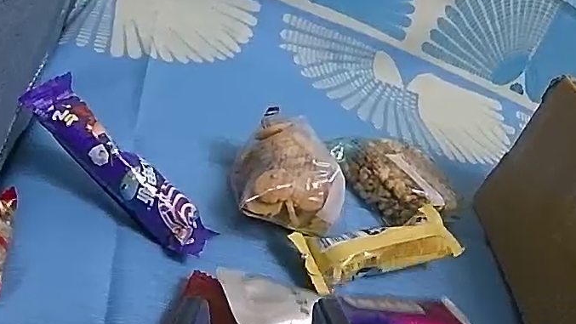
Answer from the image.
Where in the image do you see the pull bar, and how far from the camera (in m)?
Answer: I don't see the pull bar anywhere in the frame.
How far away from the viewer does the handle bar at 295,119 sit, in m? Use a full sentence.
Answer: I can't see the handle bar here.
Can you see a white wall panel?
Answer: no
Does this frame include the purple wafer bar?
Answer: yes
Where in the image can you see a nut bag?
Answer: 396,178
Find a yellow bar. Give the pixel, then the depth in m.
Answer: 379,251, 0.349 metres
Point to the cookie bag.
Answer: 285,175
